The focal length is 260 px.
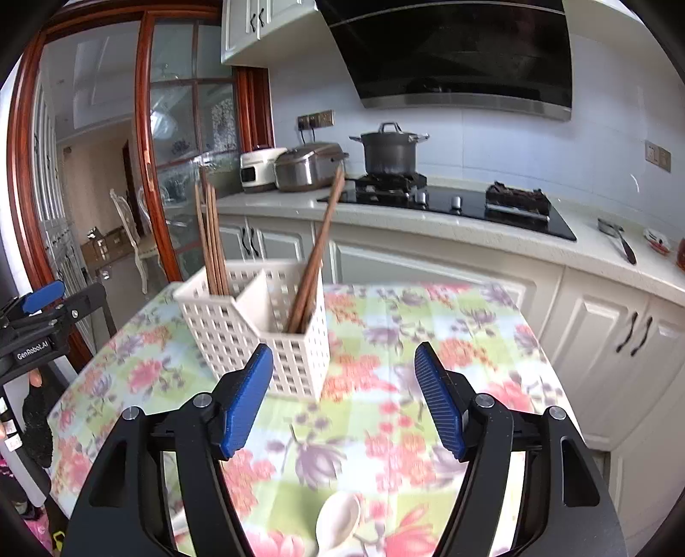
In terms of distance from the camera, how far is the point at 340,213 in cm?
73.2

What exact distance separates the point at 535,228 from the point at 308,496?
0.697m

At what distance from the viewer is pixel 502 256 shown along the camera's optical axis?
1.751 feet

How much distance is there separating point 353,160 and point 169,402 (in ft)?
4.259

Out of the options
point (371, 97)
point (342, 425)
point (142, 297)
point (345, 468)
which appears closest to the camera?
point (345, 468)

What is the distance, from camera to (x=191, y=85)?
3.302ft

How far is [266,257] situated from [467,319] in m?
0.877

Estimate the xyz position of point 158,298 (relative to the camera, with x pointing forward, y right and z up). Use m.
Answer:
(0.539, -0.461, -0.039)

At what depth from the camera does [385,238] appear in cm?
70.9

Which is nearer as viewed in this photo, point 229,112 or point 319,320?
point 319,320

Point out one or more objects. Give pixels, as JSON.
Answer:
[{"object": "white ceramic spoon", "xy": [338, 521]}]

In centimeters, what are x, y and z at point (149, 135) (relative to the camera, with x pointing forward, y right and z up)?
(90.1, -98.5, 74.6)

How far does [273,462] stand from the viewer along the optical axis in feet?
0.718

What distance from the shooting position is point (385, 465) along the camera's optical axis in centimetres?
21.3

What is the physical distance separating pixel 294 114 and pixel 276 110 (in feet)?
0.571

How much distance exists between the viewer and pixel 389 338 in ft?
1.257

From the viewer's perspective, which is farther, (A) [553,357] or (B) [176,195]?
(B) [176,195]

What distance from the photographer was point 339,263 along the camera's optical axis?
0.852 meters
